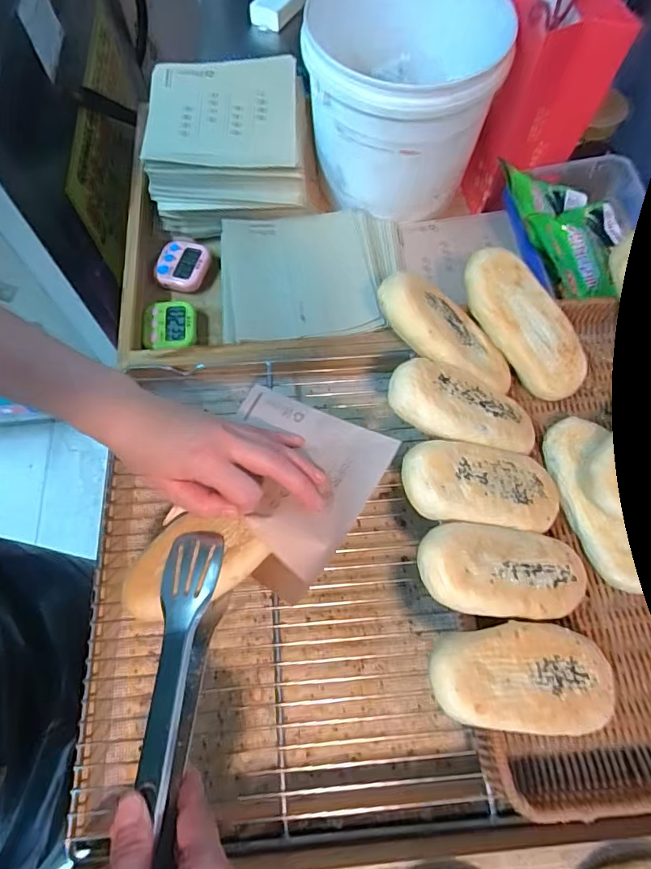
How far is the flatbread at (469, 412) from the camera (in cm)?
40.8
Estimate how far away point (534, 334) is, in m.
0.43
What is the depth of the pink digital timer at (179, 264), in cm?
58.9
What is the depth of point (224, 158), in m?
0.56
